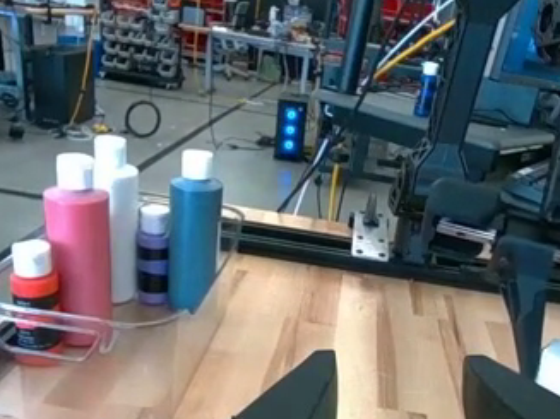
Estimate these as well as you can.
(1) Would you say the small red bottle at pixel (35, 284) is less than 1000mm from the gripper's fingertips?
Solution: yes
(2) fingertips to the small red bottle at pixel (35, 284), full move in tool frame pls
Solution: left by 258mm, down by 96mm and forward by 306mm
